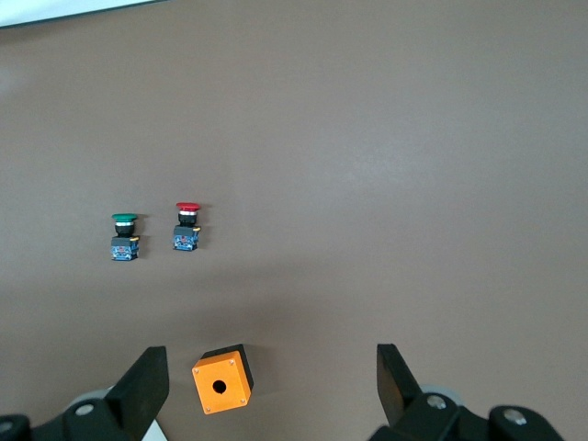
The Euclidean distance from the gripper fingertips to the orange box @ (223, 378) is 44.6cm.
